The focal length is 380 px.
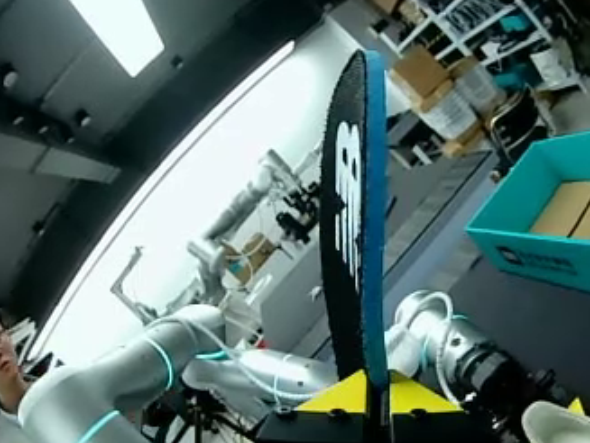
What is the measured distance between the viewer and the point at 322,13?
4604mm

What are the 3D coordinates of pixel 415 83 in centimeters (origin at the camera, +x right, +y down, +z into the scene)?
(86.6, -104.7, 260.7)

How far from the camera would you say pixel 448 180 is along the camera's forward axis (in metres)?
1.499

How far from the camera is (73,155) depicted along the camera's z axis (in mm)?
3269

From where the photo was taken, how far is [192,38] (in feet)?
13.805

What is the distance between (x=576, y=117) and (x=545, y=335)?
282.8cm

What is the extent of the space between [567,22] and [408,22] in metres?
2.333

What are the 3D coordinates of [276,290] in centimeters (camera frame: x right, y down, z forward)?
(-13.1, 47.0, 257.0)

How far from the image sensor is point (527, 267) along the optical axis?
2.052 ft

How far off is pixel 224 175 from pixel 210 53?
1.659 metres

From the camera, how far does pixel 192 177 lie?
15.199ft

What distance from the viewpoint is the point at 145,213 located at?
4.634 m

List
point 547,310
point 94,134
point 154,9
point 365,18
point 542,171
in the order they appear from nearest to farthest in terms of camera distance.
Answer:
point 547,310
point 542,171
point 154,9
point 94,134
point 365,18

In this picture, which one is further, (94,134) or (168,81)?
(168,81)

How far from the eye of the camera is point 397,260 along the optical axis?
4.355ft

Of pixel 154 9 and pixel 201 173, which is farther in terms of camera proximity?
pixel 201 173

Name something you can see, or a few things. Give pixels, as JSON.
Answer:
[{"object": "insole", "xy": [356, 222]}]

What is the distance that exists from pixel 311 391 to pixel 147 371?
27.5 cm
